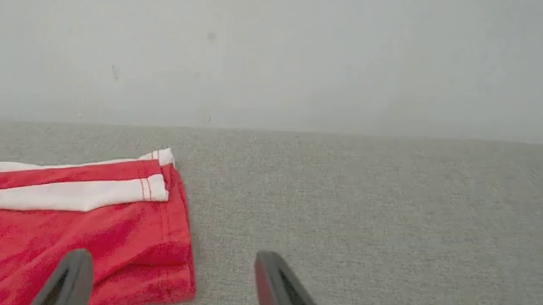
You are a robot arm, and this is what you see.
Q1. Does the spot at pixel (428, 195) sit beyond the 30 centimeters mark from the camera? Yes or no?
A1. Yes.

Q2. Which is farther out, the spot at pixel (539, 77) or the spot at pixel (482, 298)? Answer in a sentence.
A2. Of the two, the spot at pixel (539, 77) and the spot at pixel (482, 298), the farther is the spot at pixel (539, 77).

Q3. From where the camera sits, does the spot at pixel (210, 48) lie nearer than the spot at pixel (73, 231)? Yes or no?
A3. No.

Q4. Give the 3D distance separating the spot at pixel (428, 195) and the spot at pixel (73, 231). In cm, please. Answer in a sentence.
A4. The distance of the spot at pixel (428, 195) from the spot at pixel (73, 231) is about 27.2 centimeters.

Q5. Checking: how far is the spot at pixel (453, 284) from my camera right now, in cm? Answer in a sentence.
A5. The spot at pixel (453, 284) appears at a camera distance of 27.8 centimeters.

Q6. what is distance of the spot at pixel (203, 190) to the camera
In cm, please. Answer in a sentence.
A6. The camera sees the spot at pixel (203, 190) at a depth of 32.4 centimeters.

